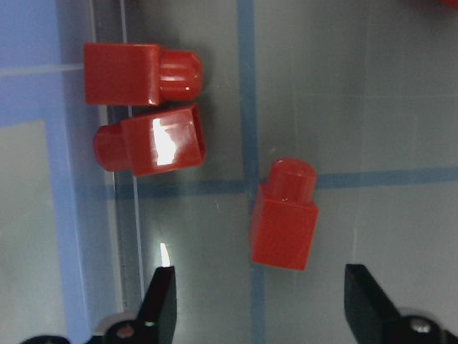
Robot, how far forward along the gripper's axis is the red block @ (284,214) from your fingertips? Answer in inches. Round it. Approx. 2 in.
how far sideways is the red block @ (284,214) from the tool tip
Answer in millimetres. 17 mm right, roughly.
